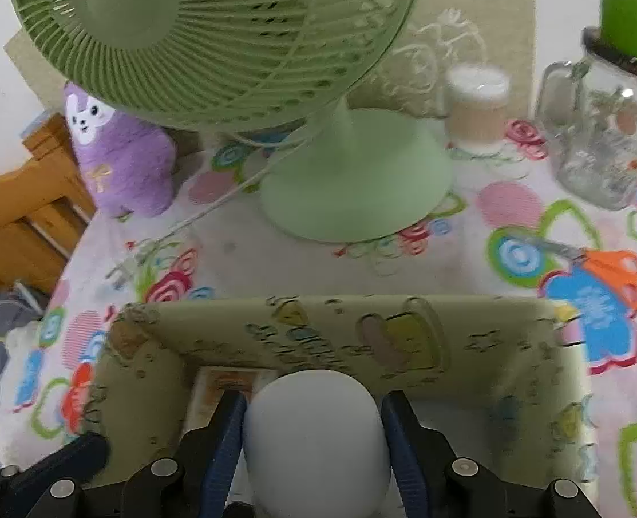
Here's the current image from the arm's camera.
How far is the spot at pixel <255, 441> from where the picture was taken? (in centimeters) Leave out the unit. -> 10.0
How much distance lies between the spot at pixel <399, 167> and the spot at pixel <277, 91>, point to point? (in centimeters) Leave out the unit. -> 14.9
Tell me the depth offset from the spot at pixel <406, 355> to the spot at pixel <483, 28>. (in centimeters) Leave out the unit. -> 13.1
Can you tell me which is farther away, the spot at pixel <277, 91> or the spot at pixel <420, 26>? -> spot at pixel <420, 26>
Tell me the distance between the camera and the spot at pixel <399, 167>. (in centimeters) Leave out the unit. -> 27.6
